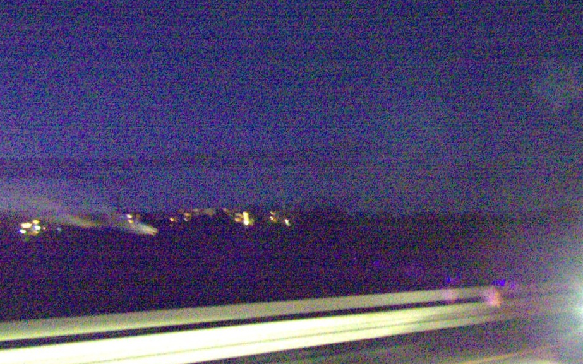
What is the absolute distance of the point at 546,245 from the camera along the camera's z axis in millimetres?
70894

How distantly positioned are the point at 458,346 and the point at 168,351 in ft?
136

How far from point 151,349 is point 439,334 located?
4344cm

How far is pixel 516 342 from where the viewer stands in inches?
379

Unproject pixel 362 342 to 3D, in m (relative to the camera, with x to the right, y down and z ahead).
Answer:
(1.07, 2.34, 9.31)

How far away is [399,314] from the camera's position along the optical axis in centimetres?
812

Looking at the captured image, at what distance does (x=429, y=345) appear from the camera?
365 inches

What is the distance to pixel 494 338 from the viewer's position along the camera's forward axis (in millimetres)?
10217

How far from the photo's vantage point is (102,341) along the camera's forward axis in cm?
692

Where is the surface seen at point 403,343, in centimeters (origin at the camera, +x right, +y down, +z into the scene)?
(163, 225, 895)

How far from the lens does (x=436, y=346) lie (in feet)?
30.5

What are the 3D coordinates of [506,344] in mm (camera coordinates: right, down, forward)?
(3269, 2383, 9378)

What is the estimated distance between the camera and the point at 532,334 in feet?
34.7

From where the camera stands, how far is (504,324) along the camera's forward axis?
1070 cm

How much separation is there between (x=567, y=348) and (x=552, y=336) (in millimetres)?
1283
